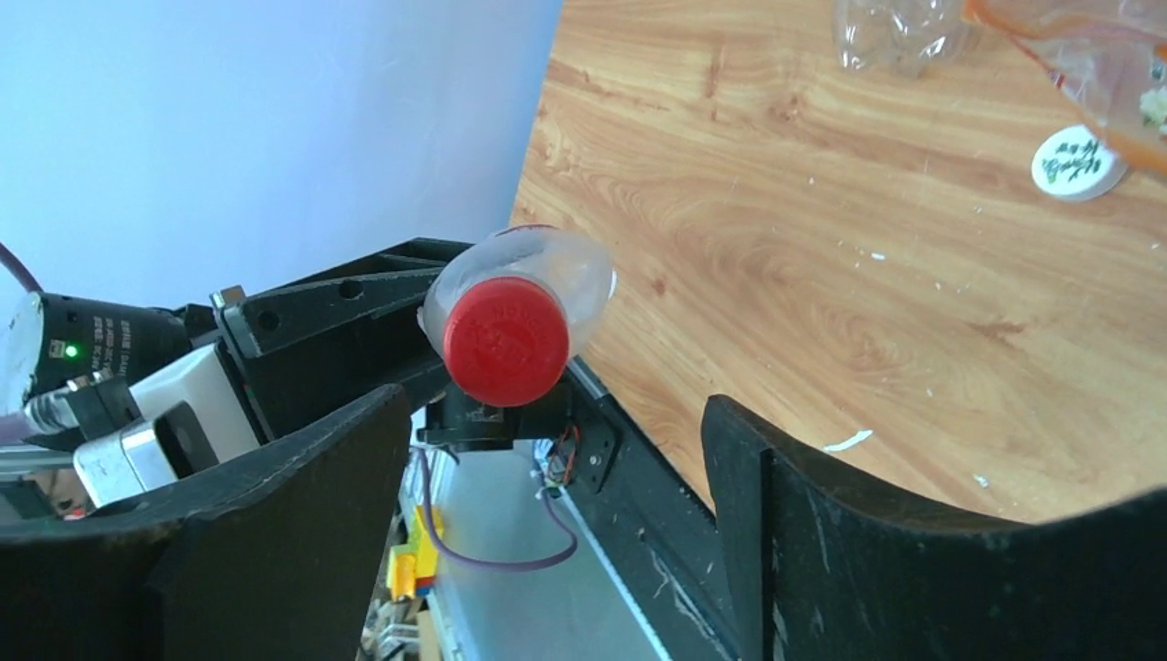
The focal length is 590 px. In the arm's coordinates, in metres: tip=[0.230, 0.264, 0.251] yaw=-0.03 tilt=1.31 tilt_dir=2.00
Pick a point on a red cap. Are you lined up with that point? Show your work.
Red cap: pixel (504, 343)
Going straight down, the gripper lands at: (553, 398)
Gap right in the picture ≈ 0.003 m
Gap up in the picture ≈ 0.012 m
Picture right, in the arm's axes = (cos(yaw), sin(yaw)) = (cos(-0.03), sin(-0.03)) = (1.000, -0.030)
Picture up, in the arm's axes = (-sin(yaw), cos(yaw)) = (0.030, 1.000)
Move = gap right × picture right + gap up × picture up = 0.003 × (1.000, -0.030) + 0.012 × (0.030, 1.000) = (0.003, 0.012) m
Target = tip + move = (0.230, 0.264) + (0.003, 0.012) = (0.233, 0.276) m
Distance to move = √(0.003² + 0.012²) = 0.012 m
Lined up (within 0.02 m)? 0.012 < 0.02, so yes
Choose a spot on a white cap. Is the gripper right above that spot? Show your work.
White cap: pixel (1079, 168)
Going straight down, the gripper lands at: (553, 398)
Gap right in the picture ≈ 0.042 m
Gap up in the picture ≈ 0.095 m
Picture right, in the arm's axes = (cos(yaw), sin(yaw)) = (cos(-0.03), sin(-0.03)) = (1.000, -0.030)
Picture up, in the arm's axes = (-sin(yaw), cos(yaw)) = (0.030, 1.000)
Move = gap right × picture right + gap up × picture up = 0.042 × (1.000, -0.030) + 0.095 × (0.030, 1.000) = (0.045, 0.094) m
Target = tip + move = (0.230, 0.264) + (0.045, 0.094) = (0.275, 0.358) m
Distance to move = √(0.045² + 0.094²) = 0.104 m
Lined up (within 0.02 m)? 0.104 ≥ 0.02, so no
